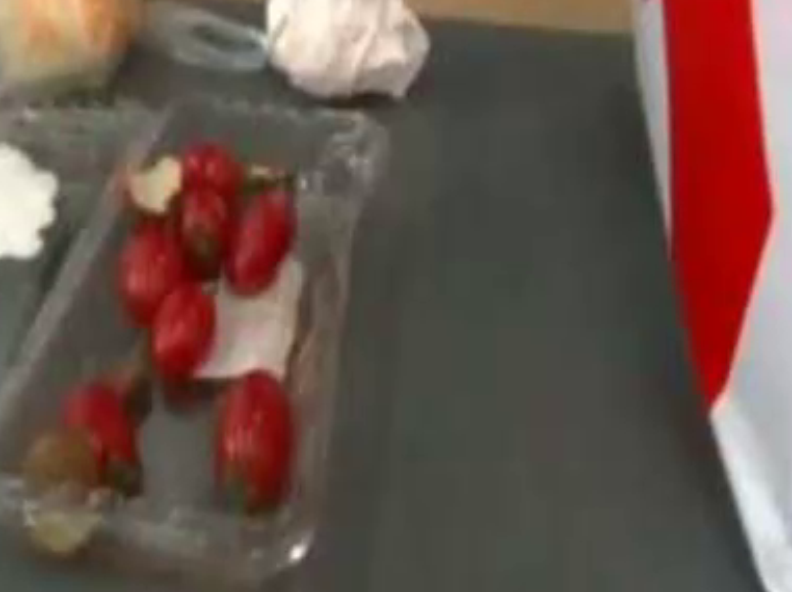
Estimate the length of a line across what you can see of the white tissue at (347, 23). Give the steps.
Actual size ≈ 8.1 cm
Edge pixels: (267, 23), (420, 23)
Size in the image = 420 - 267 = 153 px
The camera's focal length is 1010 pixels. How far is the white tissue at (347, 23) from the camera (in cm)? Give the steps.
Distance from the camera = focal length × actual size / size in the image = 1010 × 8.1 / 153 = 53.5 cm
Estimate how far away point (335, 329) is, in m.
0.393
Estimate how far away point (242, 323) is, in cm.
38.7
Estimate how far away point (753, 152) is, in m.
0.283
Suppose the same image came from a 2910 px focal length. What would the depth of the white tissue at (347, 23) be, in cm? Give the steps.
Distance from the camera = focal length × actual size / size in the image = 2910 × 8.1 / 153 = 154.1 cm
